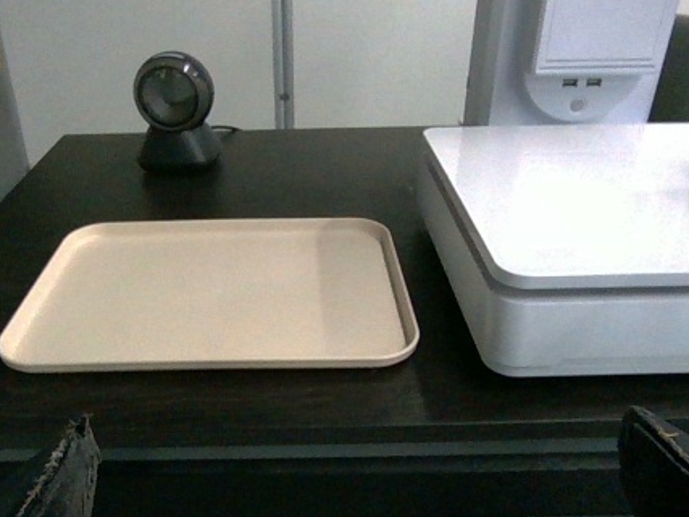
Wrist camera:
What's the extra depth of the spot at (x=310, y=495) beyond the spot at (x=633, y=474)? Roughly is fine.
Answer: 311 mm
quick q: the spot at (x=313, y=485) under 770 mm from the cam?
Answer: Yes
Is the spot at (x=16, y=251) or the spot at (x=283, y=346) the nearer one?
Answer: The spot at (x=283, y=346)
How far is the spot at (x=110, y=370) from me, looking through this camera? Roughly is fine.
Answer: 438 mm
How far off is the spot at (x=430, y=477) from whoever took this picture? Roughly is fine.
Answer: 408 mm
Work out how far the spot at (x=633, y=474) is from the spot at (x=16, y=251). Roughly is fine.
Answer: 613 mm
